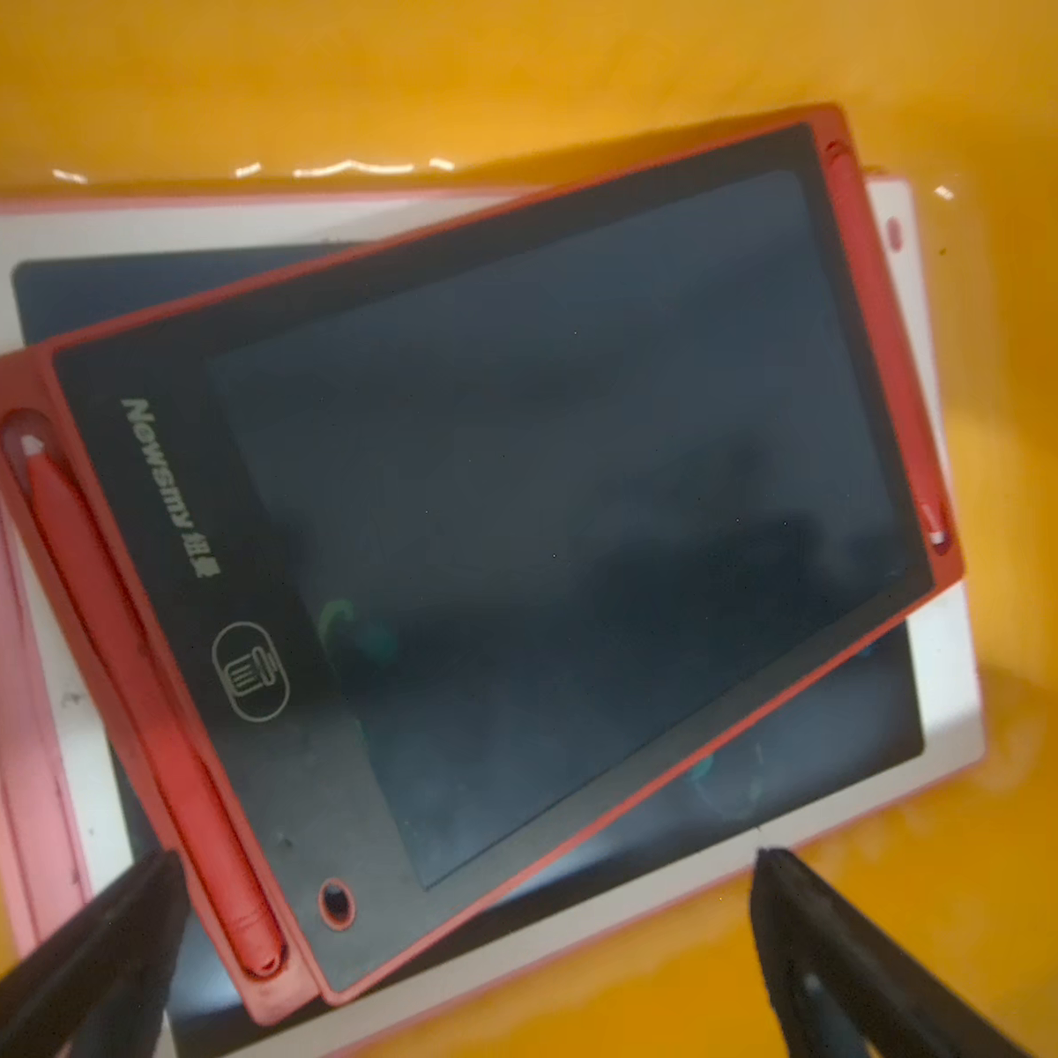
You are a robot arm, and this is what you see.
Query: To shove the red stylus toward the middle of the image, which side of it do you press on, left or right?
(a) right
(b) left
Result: b
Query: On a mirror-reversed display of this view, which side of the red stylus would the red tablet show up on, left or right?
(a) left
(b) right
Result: a
